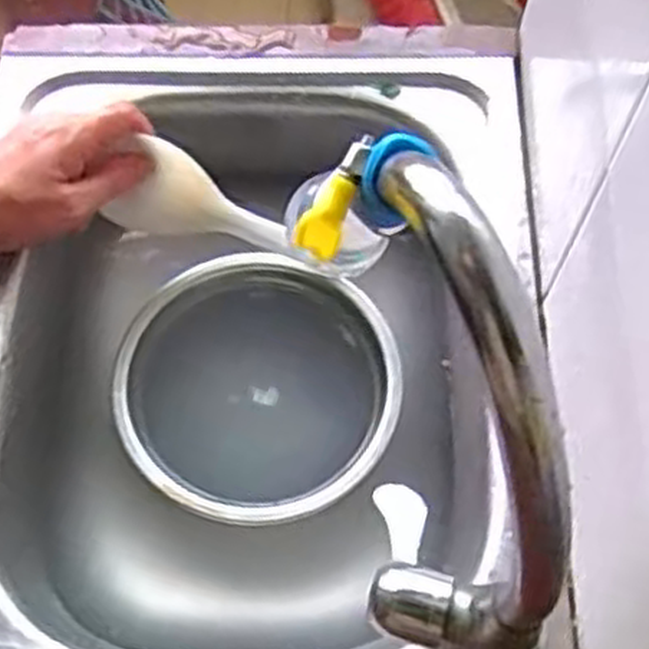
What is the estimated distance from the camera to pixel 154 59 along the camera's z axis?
1.947 feet

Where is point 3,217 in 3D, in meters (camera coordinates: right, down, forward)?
(-0.176, -0.059, 0.502)

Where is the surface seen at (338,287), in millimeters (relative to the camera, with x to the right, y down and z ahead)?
(8, -23, 585)

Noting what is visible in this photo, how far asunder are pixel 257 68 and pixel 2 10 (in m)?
1.212

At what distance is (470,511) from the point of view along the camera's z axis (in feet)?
1.847

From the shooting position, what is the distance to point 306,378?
1.963 ft

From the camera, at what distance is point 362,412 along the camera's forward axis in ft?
1.926

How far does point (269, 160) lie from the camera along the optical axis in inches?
24.54

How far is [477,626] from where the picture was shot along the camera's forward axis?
0.386 m

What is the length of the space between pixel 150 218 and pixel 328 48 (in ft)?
0.524

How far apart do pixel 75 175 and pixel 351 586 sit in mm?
278

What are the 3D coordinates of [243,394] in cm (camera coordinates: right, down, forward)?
(-5.3, 4.5, 60.4)

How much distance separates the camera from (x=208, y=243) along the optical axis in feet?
2.244

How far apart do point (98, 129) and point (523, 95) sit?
0.263m

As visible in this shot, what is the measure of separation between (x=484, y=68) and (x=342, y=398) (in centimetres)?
22.7

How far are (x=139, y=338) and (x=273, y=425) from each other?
10.2 centimetres

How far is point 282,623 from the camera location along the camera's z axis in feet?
1.704

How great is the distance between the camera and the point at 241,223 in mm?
568

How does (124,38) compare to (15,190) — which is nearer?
(15,190)
